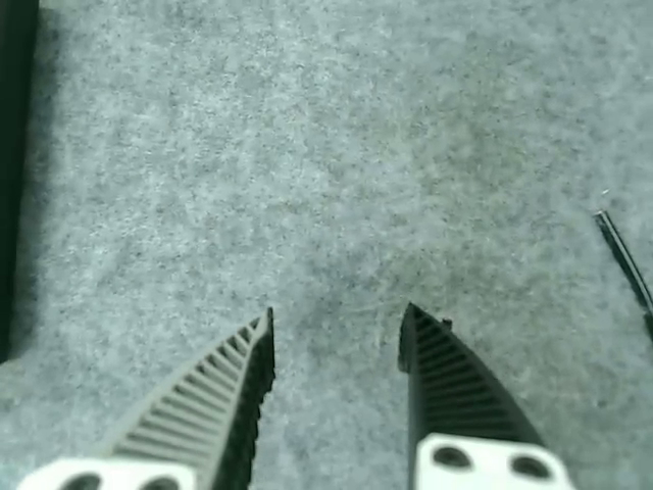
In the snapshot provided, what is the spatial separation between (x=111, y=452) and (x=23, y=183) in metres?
0.12

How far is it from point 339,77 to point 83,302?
11.7cm

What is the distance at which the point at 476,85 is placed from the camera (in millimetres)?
168

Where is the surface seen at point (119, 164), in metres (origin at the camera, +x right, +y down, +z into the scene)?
(-0.068, -0.026, 0.161)

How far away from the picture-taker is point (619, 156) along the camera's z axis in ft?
0.54

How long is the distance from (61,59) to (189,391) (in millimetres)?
135

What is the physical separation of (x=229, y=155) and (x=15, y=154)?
0.07 m

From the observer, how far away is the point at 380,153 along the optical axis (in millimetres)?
163

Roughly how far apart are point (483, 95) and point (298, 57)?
0.223ft

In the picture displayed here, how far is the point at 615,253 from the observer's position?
0.527 feet

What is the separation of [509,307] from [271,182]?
9.1 centimetres

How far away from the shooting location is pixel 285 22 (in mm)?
169

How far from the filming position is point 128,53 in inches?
6.50

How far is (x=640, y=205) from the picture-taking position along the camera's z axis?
163 millimetres

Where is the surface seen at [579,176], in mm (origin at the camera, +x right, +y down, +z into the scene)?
(93, -22, 164)

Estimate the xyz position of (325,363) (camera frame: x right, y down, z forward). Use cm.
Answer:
(0.3, 4.1, 15.3)

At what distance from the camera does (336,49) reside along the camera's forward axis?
0.17 meters

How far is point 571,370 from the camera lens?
155mm
